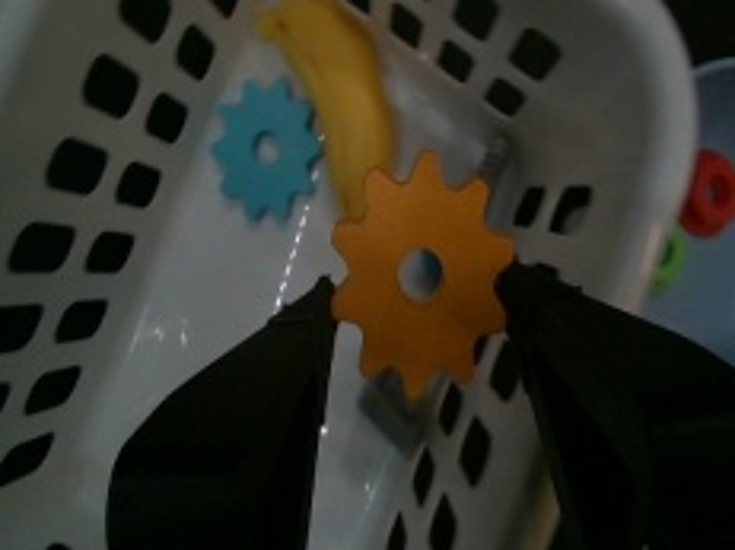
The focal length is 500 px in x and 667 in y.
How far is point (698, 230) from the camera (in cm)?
24.4
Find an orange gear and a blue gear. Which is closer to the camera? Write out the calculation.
Orange gear: at (431, 335), depth ≈ 13.4 cm
Blue gear: at (275, 116), depth ≈ 24.0 cm
Compare the depths: 13.4 < 24.0
Closer to the camera: orange gear
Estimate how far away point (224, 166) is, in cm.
24.1
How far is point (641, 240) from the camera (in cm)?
14.1
